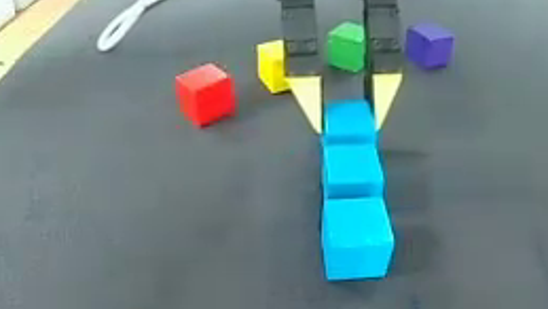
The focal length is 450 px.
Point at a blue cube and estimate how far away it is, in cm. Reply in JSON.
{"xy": [358, 235], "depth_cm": 20.7}
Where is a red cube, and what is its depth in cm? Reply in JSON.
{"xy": [204, 87], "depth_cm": 29.5}
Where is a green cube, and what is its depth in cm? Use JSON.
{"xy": [350, 34], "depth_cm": 35.2}
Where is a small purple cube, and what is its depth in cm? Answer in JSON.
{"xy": [428, 39], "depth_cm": 35.3}
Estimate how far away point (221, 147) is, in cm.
29.6
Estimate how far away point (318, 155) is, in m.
0.290
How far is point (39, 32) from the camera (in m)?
2.221
